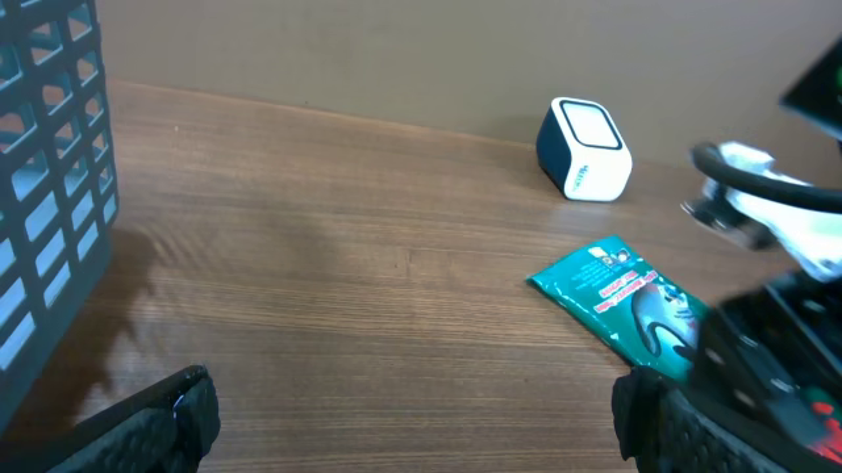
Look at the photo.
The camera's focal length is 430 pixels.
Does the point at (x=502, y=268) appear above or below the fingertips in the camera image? above
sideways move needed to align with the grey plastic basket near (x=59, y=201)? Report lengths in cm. 19.7 cm left
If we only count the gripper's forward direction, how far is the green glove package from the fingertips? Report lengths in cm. 23.2 cm
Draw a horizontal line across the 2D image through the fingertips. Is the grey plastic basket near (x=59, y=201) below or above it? above
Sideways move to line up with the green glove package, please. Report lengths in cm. 18.2 cm right
